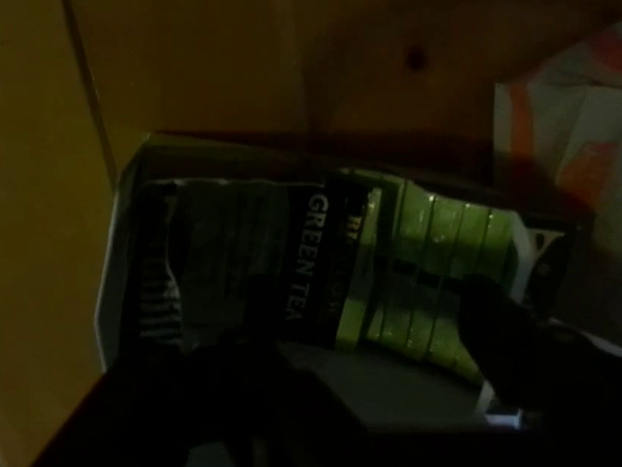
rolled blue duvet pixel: no rolled blue duvet in view
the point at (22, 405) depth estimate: 237 mm
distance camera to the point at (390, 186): 190 mm
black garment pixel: can't see any black garment
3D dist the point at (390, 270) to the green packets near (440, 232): 22 mm
